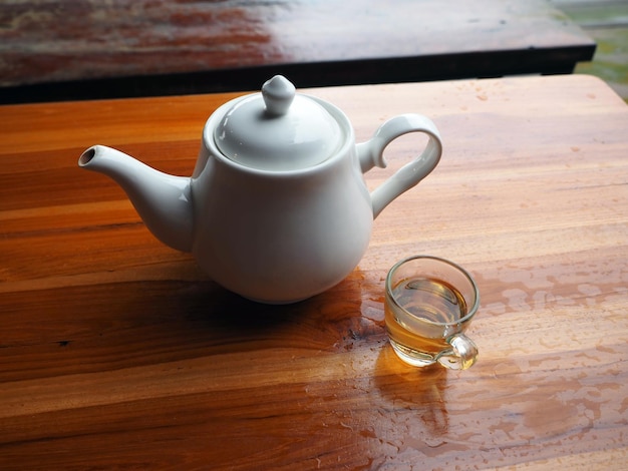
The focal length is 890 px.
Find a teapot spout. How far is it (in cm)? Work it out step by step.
Position in the image: (148, 193)
Endpoints: (92, 146), (192, 231)
Span in pixels = √((192 − 92)² + (231 − 146)²) = 131 px
Actual span ≈ 8.1 cm
Depth = focal length × actual span / span in pixels = 890 × 8.1 / 131 = 55.0 cm
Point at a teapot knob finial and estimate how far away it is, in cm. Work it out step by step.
Position in the image: (278, 95)
Endpoints: (275, 115), (280, 75)
Span in pixels = √((280 − 275)² + (115 − 75)²) = 40 px
Actual span ≈ 2.4 cm
Depth = focal length × actual span / span in pixels = 890 × 2.4 / 40 = 53.4 cm
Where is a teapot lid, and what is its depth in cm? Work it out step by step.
Position in the image: (278, 129)
Endpoints: (216, 128), (341, 131)
Span in pixels = √((341 − 216)² + (131 − 128)²) = 125 px
Actual span ≈ 7.5 cm
Depth = focal length × actual span / span in pixels = 890 × 7.5 / 125 = 53.4 cm
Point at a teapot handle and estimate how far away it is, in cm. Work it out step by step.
Position in the image: (406, 170)
Endpoints: (373, 217), (424, 116)
Span in pixels = √((424 − 373)² + (217 − 116)²) = 113 px
Actual span ≈ 7.2 cm
Depth = focal length × actual span / span in pixels = 890 × 7.2 / 113 = 56.7 cm
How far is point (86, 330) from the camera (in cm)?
58.3
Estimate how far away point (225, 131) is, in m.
0.540
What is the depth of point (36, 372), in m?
0.557
